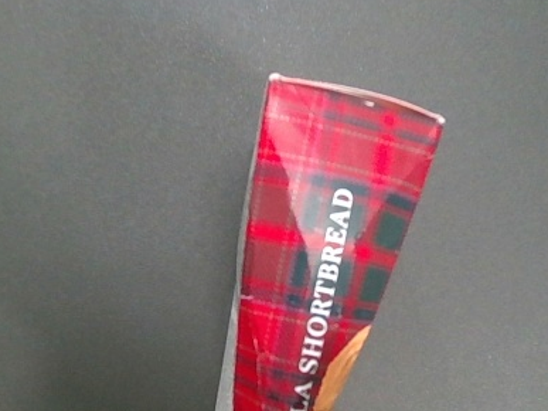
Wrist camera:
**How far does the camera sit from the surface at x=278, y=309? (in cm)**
11.6cm

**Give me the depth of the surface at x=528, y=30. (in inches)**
9.1in

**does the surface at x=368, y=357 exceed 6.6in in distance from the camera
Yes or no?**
Yes

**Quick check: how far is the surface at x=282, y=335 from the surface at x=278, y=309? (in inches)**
0.2in

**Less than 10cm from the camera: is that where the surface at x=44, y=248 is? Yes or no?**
No

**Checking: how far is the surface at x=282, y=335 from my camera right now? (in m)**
0.115m

